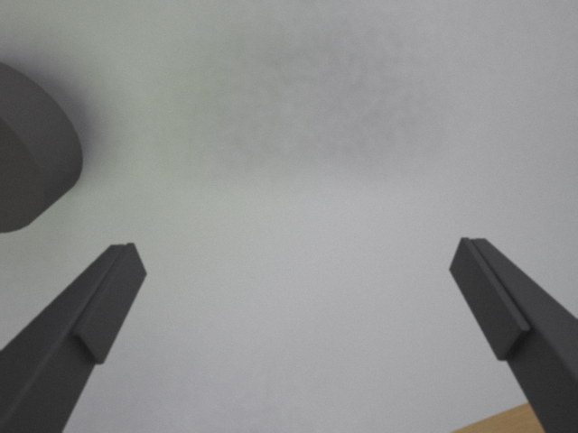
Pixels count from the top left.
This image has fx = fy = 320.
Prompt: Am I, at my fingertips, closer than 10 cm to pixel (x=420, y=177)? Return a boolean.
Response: true

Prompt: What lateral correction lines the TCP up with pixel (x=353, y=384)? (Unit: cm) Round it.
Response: Approximately 4 cm to the right.

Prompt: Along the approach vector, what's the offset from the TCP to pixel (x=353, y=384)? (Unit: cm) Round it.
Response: 3 cm more.

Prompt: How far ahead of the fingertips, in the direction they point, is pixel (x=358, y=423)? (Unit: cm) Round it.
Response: 3 cm more.

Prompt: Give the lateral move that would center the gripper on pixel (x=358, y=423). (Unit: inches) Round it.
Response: 2 in to the right, approximately.

